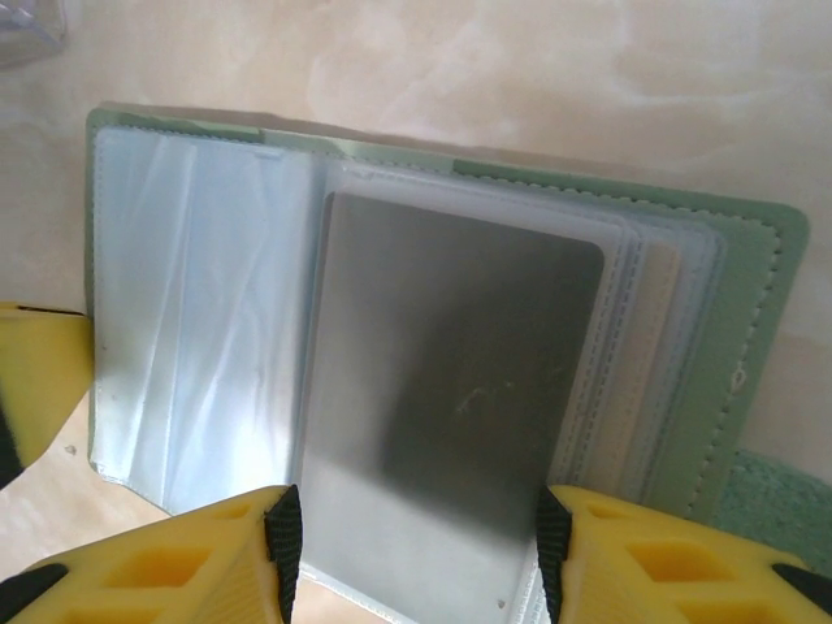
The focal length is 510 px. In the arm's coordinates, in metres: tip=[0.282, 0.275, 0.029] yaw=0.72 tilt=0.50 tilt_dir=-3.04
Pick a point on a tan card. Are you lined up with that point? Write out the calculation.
Tan card: pixel (637, 358)
Where the gripper would land: (444, 480)
Offset right in the image ≈ 0.035 m
Offset up in the image ≈ 0.029 m
Image right, in the arm's axes = (cos(yaw), sin(yaw)) = (cos(0.72), sin(0.72)) = (0.752, 0.659)
Image up, in the arm's axes = (-sin(yaw), cos(yaw)) = (-0.659, 0.752)
Move = offset right × image right + offset up × image up = 0.035 × (0.752, 0.659) + 0.029 × (-0.659, 0.752) = (0.007, 0.045) m
New position = tip + move = (0.282, 0.275) + (0.007, 0.045) = (0.289, 0.320) m
Length of the move = √(0.007² + 0.045²) = 0.046 m
Lined up (within 0.02 m)? 0.046 ≥ 0.02, so no
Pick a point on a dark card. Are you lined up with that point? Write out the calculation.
Dark card: pixel (455, 391)
Where the gripper would land: (444, 480)
Offset right in the image ≈ 0.002 m
Offset up in the image ≈ 0.019 m
Image right, in the arm's axes = (cos(yaw), sin(yaw)) = (cos(0.72), sin(0.72)) = (0.752, 0.659)
Image up, in the arm's axes = (-sin(yaw), cos(yaw)) = (-0.659, 0.752)
Move = offset right × image right + offset up × image up = 0.002 × (0.752, 0.659) + 0.019 × (-0.659, 0.752) = (-0.011, 0.016) m
New position = tip + move = (0.282, 0.275) + (-0.011, 0.016) = (0.271, 0.291) m
Length of the move = √((-0.011)² + 0.016²) = 0.019 m
Lined up (within 0.02 m)? 0.019 < 0.02, so yes
